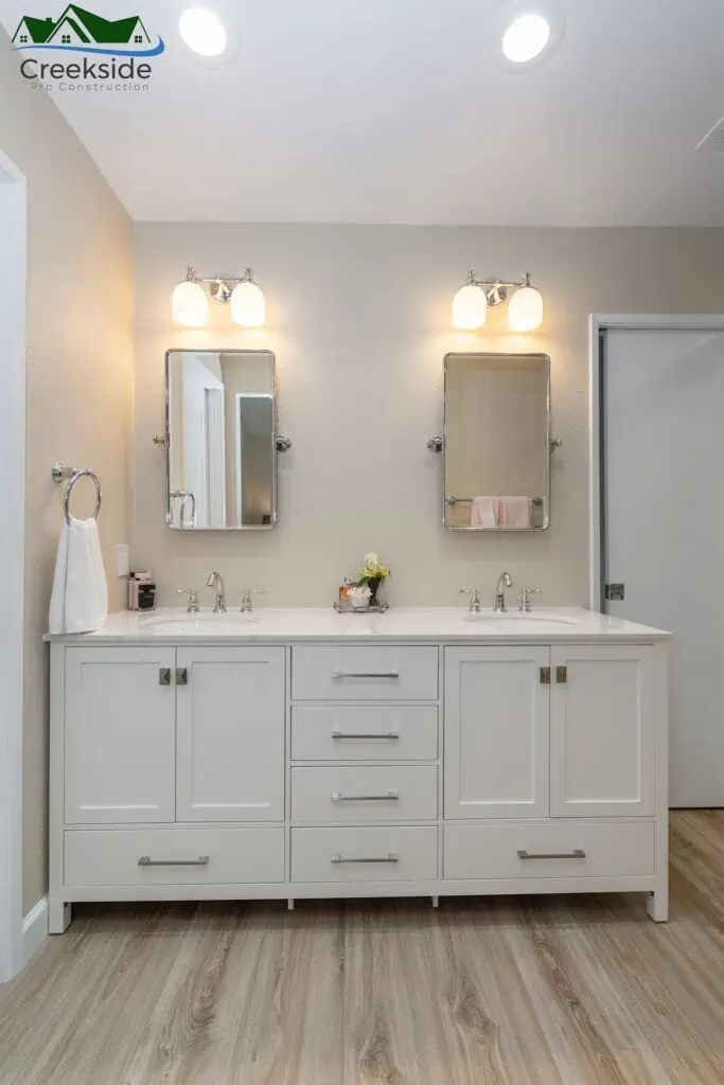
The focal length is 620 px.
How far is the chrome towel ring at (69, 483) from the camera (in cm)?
188.0
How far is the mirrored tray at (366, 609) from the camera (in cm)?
233.8
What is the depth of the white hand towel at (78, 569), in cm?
181.0
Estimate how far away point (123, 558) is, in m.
2.35
